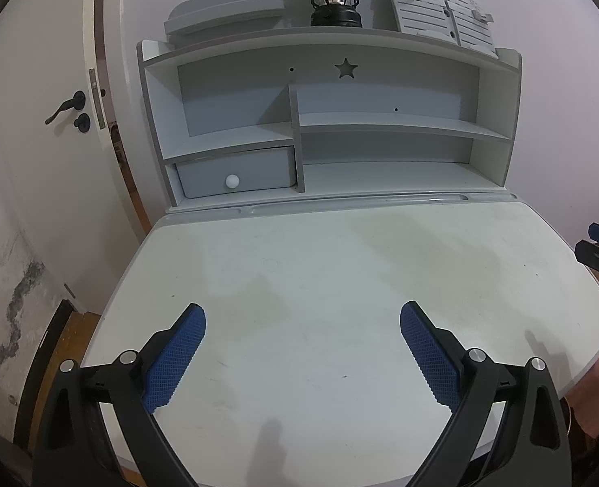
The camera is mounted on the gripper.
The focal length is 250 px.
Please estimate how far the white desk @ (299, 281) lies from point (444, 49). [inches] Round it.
19 inches
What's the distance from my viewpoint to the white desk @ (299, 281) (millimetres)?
284 millimetres
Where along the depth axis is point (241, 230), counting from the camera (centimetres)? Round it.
37 centimetres
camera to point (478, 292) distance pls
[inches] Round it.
9 inches
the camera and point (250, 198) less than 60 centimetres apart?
yep
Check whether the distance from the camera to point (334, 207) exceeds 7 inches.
yep
